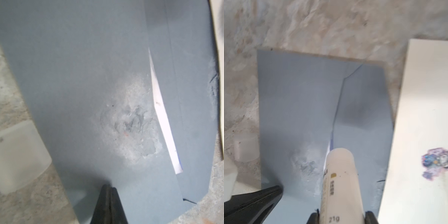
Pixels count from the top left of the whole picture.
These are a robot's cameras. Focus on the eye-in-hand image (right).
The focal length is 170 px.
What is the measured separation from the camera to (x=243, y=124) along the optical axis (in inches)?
8.09

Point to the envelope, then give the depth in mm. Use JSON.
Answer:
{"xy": [298, 100], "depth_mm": 183}

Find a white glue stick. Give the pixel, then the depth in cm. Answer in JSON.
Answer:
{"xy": [340, 180], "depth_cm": 9.2}

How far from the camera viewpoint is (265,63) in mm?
184

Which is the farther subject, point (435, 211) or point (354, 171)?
point (435, 211)

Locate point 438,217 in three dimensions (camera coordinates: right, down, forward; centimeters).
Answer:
(11.0, 10.6, 16.9)

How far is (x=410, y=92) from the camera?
15.5 cm

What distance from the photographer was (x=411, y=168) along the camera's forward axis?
16.6 cm

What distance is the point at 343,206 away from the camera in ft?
0.255

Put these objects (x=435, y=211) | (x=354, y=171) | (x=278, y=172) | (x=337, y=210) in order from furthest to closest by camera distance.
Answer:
(x=278, y=172), (x=435, y=211), (x=354, y=171), (x=337, y=210)

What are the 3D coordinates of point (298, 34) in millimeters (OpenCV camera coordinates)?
(-37, -70, 171)

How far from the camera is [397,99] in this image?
0.159 metres

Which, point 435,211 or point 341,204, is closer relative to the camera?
point 341,204

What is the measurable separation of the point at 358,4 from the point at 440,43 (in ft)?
0.251

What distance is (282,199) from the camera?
0.214 meters

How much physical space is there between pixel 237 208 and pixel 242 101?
10.8 centimetres

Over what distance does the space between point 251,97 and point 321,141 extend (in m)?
0.094

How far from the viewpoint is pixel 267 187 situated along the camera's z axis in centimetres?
21.6

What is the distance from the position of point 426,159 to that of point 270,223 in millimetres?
220
